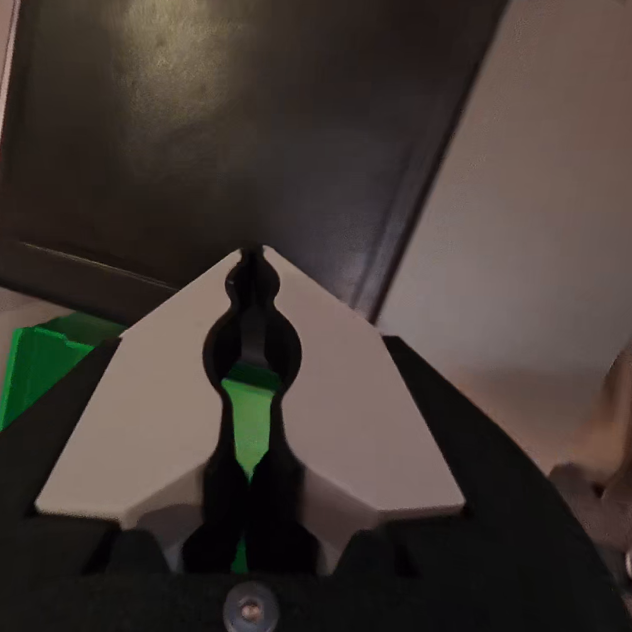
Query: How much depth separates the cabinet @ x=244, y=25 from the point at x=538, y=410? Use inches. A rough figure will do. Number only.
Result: 13
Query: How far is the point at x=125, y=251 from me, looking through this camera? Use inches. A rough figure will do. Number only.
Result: 7
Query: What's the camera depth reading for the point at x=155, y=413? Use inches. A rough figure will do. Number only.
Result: 3
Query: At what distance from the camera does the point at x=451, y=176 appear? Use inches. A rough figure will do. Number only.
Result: 15
